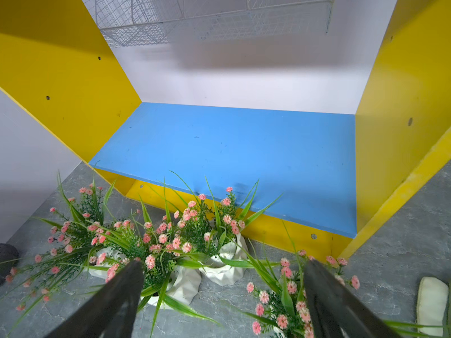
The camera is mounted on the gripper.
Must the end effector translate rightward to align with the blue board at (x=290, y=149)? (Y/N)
Y
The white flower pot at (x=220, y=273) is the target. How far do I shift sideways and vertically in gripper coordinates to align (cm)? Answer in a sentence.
The alignment correction needed for the white flower pot at (x=220, y=273) in the end effector's frame is 0.2 cm to the left and 18.3 cm down.
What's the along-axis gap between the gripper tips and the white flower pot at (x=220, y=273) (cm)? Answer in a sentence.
The remaining forward travel before the fingers are even with the white flower pot at (x=220, y=273) is 13.0 cm.
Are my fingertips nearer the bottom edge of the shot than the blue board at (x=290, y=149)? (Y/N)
Y.
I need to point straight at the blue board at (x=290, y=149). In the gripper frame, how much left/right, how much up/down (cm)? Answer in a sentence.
To center the blue board at (x=290, y=149) on the tool axis, the gripper moves 10.9 cm to the right and 2.9 cm down.
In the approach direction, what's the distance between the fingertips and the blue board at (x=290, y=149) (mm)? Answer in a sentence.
Depth-wise, along the approach, the blue board at (x=290, y=149) lies in front of the fingers by 221 mm.
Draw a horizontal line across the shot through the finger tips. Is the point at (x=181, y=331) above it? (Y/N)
N.
